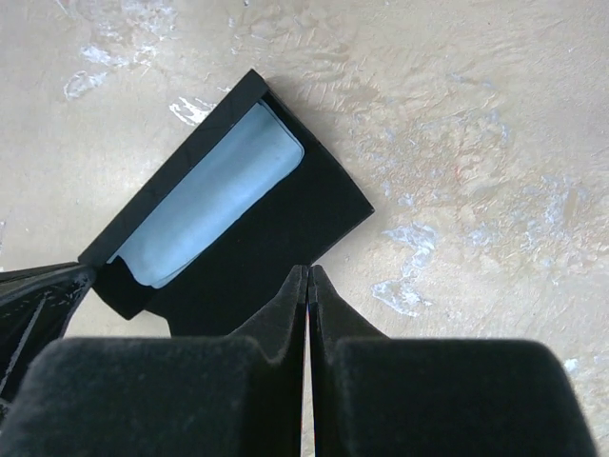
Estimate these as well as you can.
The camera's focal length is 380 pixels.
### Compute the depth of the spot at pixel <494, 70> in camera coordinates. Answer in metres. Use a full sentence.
The distance between the lens and the spot at pixel <494, 70> is 0.206m.

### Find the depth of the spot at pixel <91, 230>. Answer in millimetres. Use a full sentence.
Measured from the camera, the spot at pixel <91, 230> is 257mm away.

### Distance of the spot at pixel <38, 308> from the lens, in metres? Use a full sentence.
Seen from the camera, the spot at pixel <38, 308> lies at a depth of 0.184m.

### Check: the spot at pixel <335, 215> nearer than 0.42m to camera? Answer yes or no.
yes

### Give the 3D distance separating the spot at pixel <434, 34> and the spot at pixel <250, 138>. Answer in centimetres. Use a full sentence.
In the real scene, the spot at pixel <434, 34> and the spot at pixel <250, 138> are separated by 12.0cm, point to point.

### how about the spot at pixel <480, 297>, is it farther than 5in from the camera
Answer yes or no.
yes

